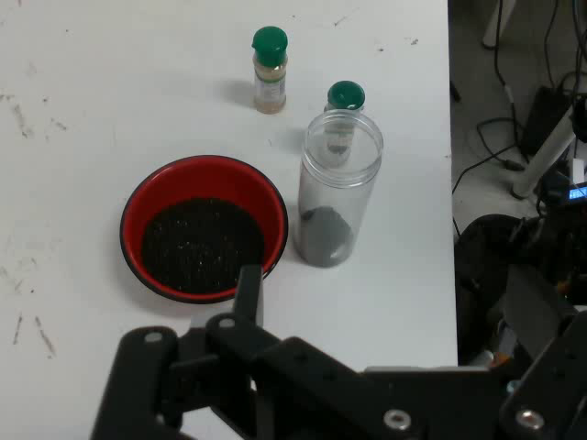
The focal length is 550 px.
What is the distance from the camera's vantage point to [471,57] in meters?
1.448

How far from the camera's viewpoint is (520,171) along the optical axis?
1.286 m

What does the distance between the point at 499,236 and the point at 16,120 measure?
32.54 inches

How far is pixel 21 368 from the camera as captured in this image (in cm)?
50.4

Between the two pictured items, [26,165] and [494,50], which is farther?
[494,50]

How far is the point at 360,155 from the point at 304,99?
27.0 centimetres

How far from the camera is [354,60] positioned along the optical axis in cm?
70.4

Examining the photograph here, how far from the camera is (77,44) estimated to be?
2.278 feet

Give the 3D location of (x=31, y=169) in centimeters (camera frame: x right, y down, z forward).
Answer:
(-28.4, -5.4, 60.7)

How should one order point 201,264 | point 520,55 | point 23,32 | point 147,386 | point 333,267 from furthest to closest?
point 520,55, point 23,32, point 333,267, point 201,264, point 147,386

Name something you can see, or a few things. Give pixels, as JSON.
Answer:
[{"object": "tall clear jar", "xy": [337, 187]}]

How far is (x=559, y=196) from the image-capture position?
96.6 centimetres

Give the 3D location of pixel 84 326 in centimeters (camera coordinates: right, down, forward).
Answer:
(-19.7, 10.2, 52.6)

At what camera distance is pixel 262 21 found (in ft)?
2.385

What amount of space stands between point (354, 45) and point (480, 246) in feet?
1.742

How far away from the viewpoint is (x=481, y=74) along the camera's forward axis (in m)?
1.420

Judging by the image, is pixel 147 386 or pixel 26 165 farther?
pixel 26 165

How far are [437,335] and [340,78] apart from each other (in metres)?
0.334
